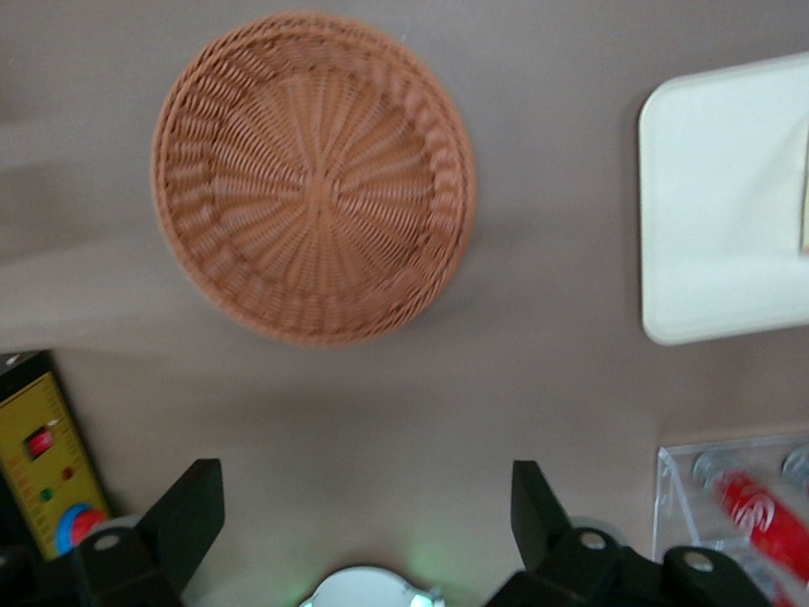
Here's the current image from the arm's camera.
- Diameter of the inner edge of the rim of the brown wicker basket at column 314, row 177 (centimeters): 27.6 cm
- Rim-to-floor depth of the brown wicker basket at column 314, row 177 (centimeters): 4.3 cm
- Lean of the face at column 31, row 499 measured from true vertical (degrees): 0°
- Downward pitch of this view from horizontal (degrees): 70°
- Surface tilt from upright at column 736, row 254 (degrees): 90°
